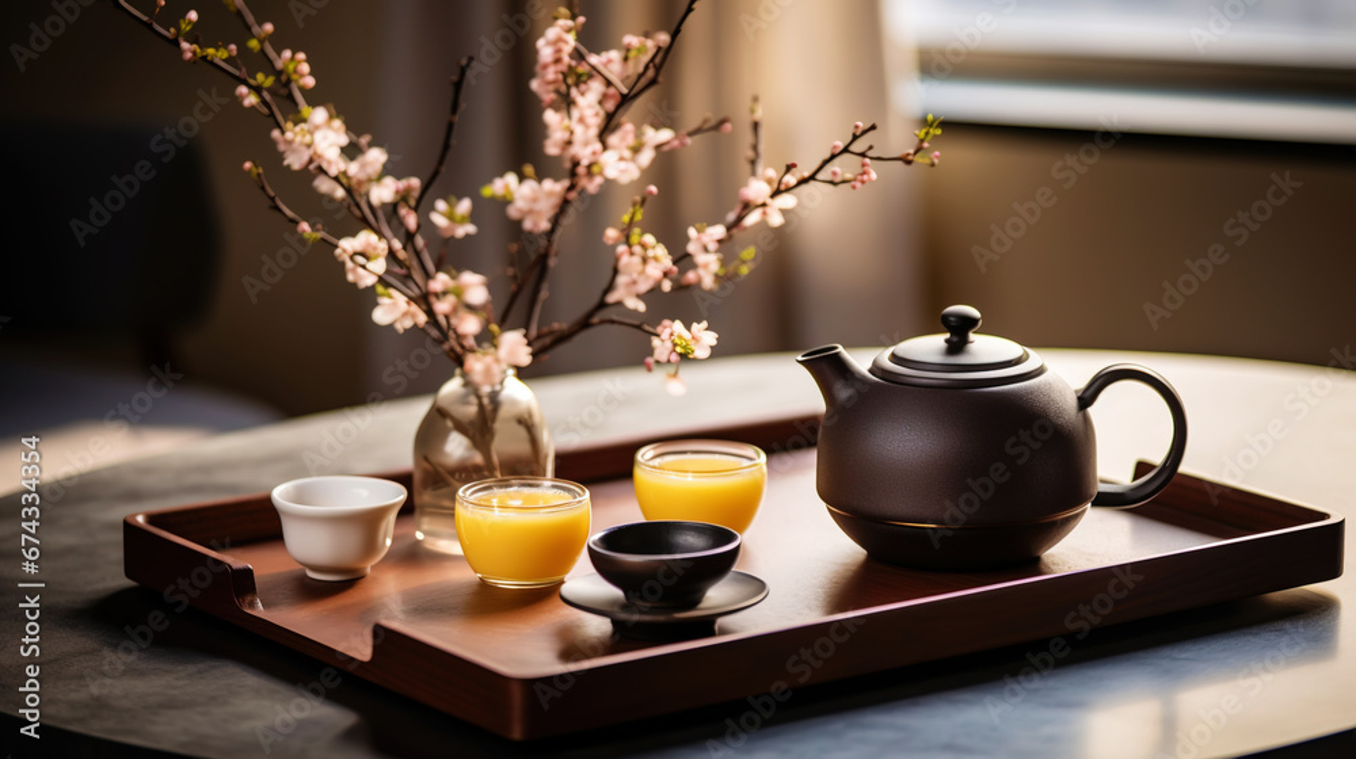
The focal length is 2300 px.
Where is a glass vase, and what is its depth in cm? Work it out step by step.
Position in the image: (473, 449)
Endpoints: (415, 536), (525, 385)
Span in the image = √((525 − 415)² + (536 − 385)²) = 187 px
Physical span ≈ 9.7 cm
Depth = focal length × physical span / span in the image = 2300 × 9.7 / 187 = 119.3 cm
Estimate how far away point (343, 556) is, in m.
1.139
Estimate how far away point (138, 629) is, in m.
1.098
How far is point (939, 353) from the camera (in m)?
1.126
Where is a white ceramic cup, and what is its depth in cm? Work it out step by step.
Position in the image: (338, 523)
Endpoints: (282, 527), (395, 518)
Span in the image = √((395 − 282)² + (527 − 518)²) = 113 px
Physical span ≈ 5.6 cm
Depth = focal length × physical span / span in the image = 2300 × 5.6 / 113 = 114.0 cm
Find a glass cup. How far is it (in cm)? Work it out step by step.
Position in the image: (701, 481)
Endpoints: (633, 477), (766, 484)
Span in the image = √((766 − 633)² + (484 − 477)²) = 133 px
Physical span ≈ 7.0 cm
Depth = focal length × physical span / span in the image = 2300 × 7.0 / 133 = 121.1 cm
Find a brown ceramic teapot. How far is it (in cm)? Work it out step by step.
Position in the image: (967, 447)
Endpoints: (821, 442), (1181, 458)
Span in the image = √((1181 − 821)² + (458 − 442)²) = 360 px
Physical span ≈ 17.4 cm
Depth = focal length × physical span / span in the image = 2300 × 17.4 / 360 = 111.2 cm
